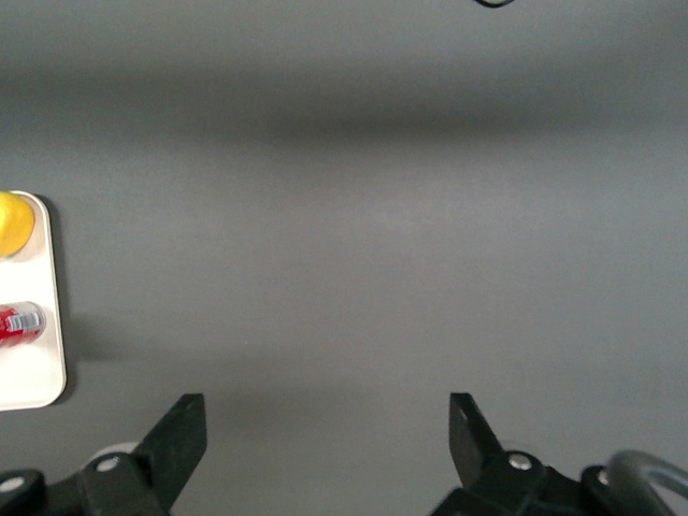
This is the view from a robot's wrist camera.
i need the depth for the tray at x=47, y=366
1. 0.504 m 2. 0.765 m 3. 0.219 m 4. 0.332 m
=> 1
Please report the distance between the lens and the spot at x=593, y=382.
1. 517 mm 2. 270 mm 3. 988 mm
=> 1
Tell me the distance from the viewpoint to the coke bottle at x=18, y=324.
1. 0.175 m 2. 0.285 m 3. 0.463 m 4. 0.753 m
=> 3
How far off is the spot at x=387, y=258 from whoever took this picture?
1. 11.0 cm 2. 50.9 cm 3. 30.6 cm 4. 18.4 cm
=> 2
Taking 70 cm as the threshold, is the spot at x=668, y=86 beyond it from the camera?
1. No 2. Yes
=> 1
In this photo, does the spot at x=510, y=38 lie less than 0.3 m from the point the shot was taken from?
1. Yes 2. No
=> 2
